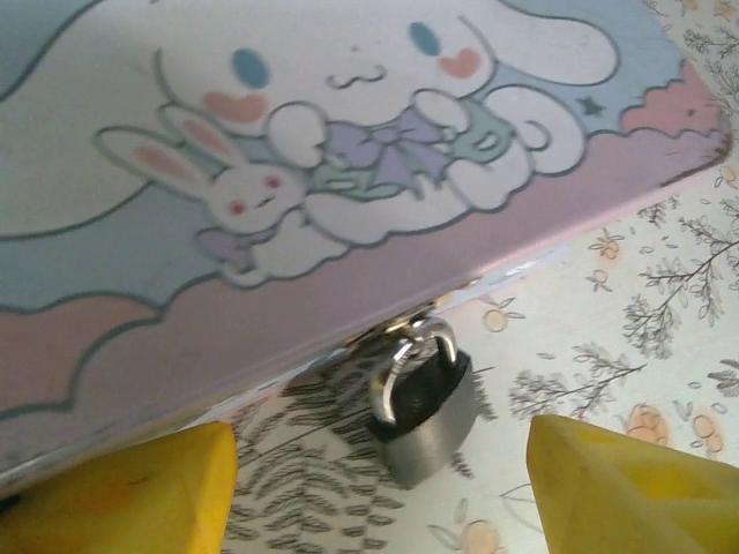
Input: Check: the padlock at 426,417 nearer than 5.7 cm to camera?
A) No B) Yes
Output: A
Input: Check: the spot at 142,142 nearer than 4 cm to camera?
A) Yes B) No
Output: B
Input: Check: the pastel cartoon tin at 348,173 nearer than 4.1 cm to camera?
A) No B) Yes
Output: A
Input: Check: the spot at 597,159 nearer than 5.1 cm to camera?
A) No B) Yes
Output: A
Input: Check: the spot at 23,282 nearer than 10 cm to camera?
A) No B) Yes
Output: B
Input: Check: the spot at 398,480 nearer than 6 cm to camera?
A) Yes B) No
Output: B
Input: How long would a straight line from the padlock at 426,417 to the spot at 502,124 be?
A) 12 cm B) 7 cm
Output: B
